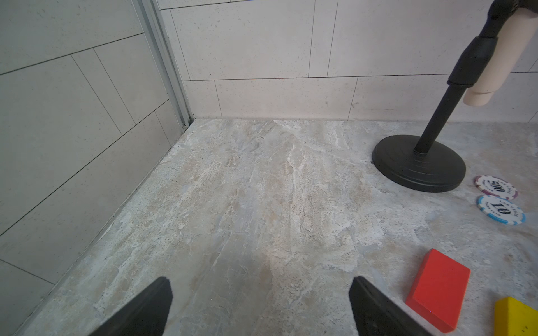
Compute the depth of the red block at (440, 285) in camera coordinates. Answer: 16.0 cm
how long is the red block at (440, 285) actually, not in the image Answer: 5.8 cm
